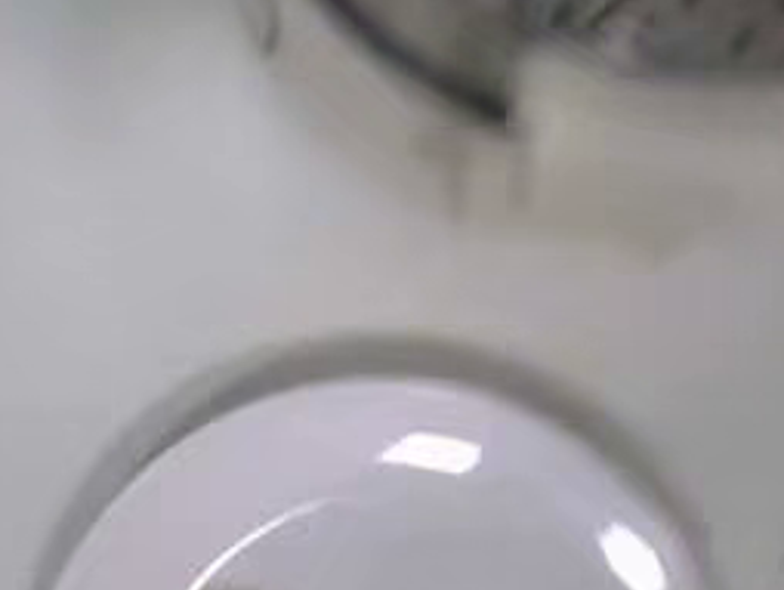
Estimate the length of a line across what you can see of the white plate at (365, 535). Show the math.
Real size ~ 27.1 cm
Edge pixels: (76, 554), (694, 561)
Apparent size = sqrt((694 - 76)**2 + (561 - 554)**2) = 618 px
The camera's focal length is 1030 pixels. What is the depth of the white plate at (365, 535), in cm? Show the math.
Distance from the camera = focal length * real size / apparent size = 1030 * 27.1 / 618 = 45.2 cm
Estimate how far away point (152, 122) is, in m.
0.487
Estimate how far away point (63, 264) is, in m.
0.476
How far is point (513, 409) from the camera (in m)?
0.455
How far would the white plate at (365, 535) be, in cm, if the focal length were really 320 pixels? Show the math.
Distance from the camera = focal length * real size / apparent size = 320 * 27.1 / 618 = 14.0 cm
